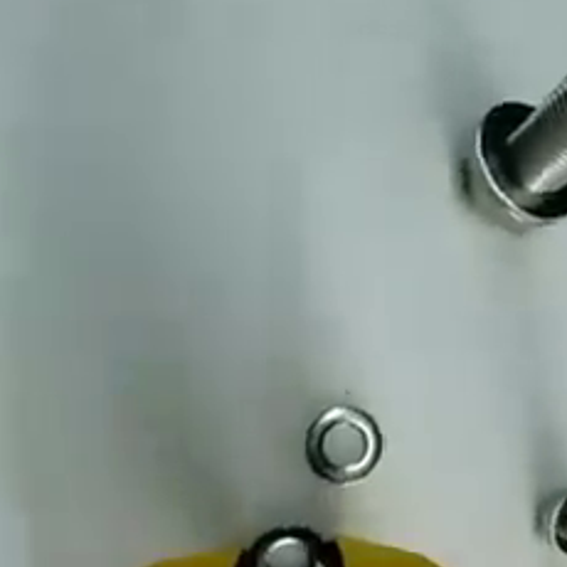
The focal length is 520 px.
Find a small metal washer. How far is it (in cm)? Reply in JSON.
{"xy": [343, 415], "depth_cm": 13.2}
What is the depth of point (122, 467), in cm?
12.8
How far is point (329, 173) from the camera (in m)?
0.14
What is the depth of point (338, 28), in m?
0.15
